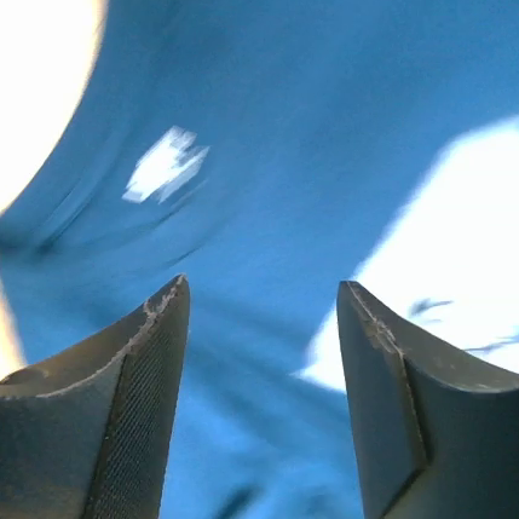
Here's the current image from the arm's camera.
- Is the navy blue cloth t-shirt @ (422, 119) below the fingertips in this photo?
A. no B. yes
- A
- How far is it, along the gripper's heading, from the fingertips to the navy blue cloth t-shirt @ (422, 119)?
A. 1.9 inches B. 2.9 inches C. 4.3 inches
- C
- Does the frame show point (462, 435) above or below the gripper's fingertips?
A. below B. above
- A
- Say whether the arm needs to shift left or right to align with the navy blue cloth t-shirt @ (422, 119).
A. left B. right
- B
